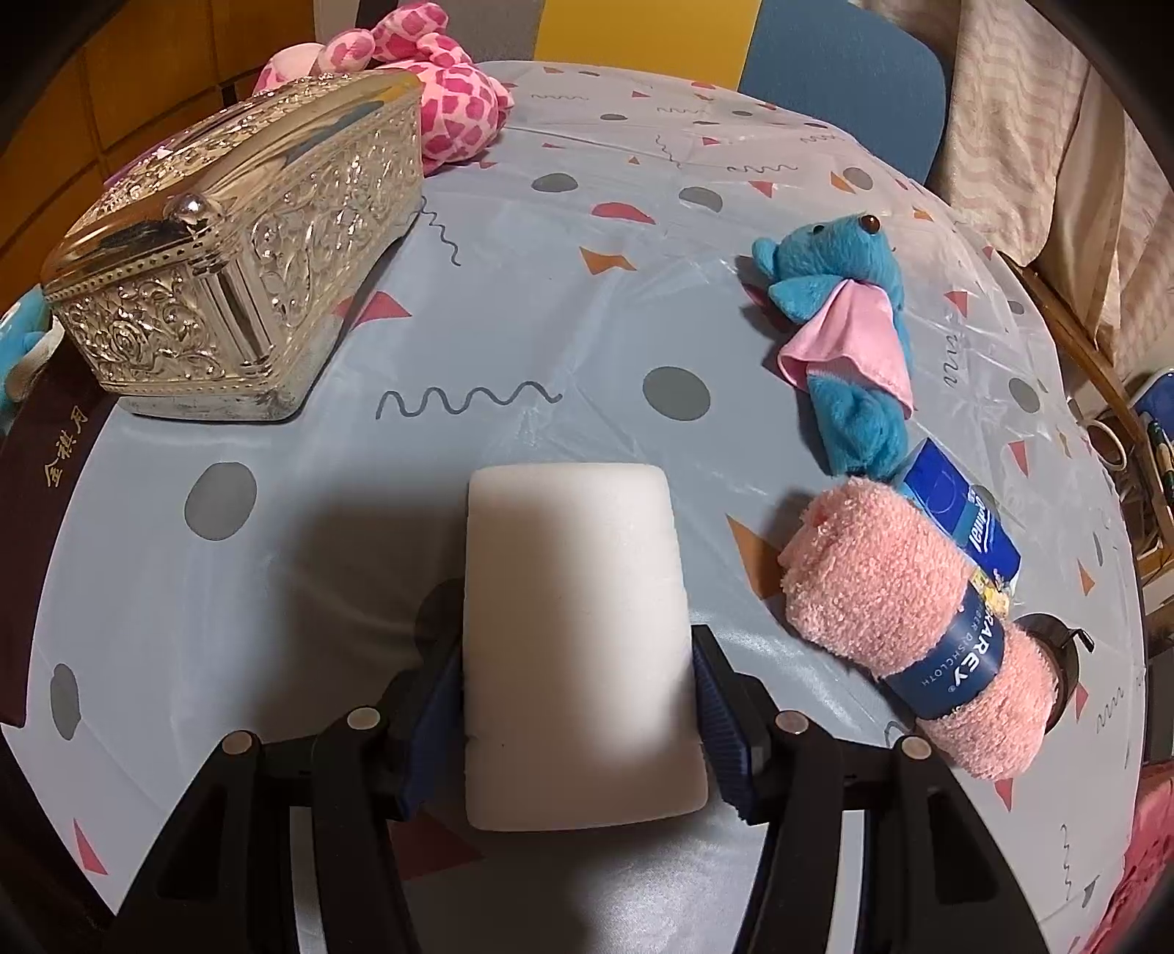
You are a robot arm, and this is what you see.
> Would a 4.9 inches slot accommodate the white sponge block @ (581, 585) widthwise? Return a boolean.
True
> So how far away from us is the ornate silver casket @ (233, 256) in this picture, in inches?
3.0
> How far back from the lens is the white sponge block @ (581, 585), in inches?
4.0
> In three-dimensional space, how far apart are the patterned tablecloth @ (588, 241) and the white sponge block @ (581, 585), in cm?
18.9
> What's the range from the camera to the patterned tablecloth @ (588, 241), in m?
0.205
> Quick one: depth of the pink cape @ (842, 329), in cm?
15.2
